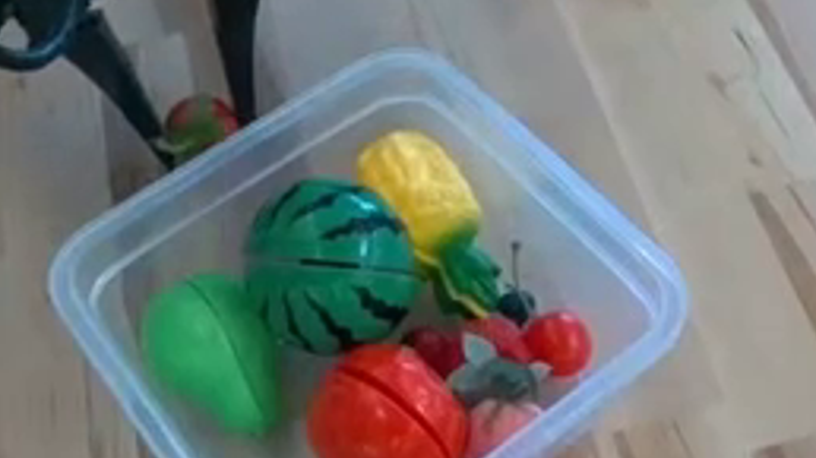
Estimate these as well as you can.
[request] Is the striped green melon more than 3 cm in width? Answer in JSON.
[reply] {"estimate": true}
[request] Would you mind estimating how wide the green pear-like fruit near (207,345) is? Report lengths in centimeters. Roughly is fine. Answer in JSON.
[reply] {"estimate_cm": 4}
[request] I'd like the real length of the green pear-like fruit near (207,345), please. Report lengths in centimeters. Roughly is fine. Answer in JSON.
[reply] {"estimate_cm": 6}
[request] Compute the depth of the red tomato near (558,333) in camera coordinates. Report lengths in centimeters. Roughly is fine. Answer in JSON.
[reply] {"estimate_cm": 39}
